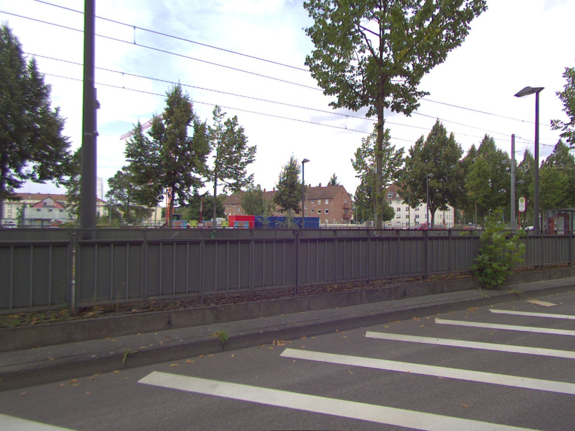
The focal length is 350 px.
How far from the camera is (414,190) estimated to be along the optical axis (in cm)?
4012

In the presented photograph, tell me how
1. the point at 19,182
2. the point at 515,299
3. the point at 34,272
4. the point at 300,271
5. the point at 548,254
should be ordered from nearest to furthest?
the point at 34,272
the point at 300,271
the point at 515,299
the point at 548,254
the point at 19,182

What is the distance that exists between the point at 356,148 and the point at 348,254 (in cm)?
1689

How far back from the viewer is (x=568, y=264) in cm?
912

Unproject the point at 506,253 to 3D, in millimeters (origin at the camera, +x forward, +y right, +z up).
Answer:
(7144, 4558, -748)

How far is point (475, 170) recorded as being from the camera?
27144 mm

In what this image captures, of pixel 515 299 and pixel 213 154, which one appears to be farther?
pixel 213 154

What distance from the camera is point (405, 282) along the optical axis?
20.8 ft

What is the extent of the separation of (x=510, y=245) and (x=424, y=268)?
2.09 metres

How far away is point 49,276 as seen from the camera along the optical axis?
3.95 meters

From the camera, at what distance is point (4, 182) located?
23.7 metres

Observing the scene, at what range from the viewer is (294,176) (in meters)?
31.7

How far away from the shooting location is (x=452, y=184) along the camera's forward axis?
40.0 meters

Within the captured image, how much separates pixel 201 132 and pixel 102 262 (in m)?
12.8

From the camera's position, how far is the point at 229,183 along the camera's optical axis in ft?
58.3

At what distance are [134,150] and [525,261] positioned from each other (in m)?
24.5

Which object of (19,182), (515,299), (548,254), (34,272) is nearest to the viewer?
(34,272)

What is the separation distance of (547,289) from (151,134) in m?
26.5

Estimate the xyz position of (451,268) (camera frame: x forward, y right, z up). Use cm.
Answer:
(700, 332, -104)

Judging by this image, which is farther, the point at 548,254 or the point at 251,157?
the point at 251,157

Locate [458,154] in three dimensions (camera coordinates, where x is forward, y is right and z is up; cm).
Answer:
(4015, 1980, 676)

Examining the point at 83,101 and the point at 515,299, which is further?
the point at 515,299

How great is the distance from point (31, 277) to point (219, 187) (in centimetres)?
1325
